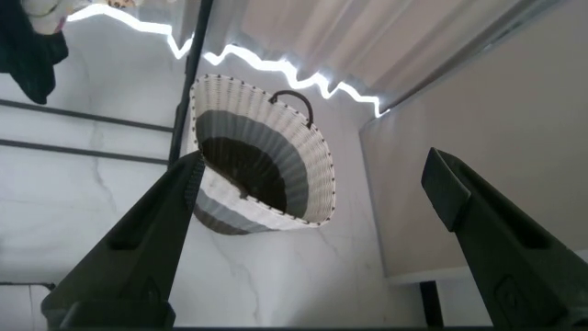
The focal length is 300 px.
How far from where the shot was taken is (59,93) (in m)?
1.063

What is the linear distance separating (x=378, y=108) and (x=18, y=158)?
1.640 metres

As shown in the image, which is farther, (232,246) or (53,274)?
(232,246)

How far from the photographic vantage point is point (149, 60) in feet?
4.138

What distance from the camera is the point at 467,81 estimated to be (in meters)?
1.200

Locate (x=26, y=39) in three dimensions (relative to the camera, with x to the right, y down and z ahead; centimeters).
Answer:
(-55.1, -26.0, 61.0)

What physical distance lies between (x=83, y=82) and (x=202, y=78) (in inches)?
24.17

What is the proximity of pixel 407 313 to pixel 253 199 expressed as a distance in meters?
1.052

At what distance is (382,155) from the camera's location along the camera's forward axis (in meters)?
1.504

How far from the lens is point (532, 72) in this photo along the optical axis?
100.3 cm

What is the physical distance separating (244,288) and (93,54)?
42.72 inches

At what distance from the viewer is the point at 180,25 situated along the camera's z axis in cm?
132.1

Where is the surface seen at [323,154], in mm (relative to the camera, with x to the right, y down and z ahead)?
(99, -30, 918)

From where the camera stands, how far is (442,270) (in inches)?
44.12

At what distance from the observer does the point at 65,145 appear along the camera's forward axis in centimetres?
101.1

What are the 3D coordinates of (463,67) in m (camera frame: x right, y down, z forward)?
(0.713, -0.402, 1.222)

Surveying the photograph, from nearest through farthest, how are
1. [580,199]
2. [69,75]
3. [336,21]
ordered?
[580,199]
[69,75]
[336,21]

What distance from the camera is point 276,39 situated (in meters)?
1.469

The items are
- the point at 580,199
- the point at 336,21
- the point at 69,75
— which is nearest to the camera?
the point at 580,199

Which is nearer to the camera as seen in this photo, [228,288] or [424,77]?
[228,288]

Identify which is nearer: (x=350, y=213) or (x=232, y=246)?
(x=232, y=246)

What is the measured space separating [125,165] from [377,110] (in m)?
1.336

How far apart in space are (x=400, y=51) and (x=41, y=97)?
57.13 inches
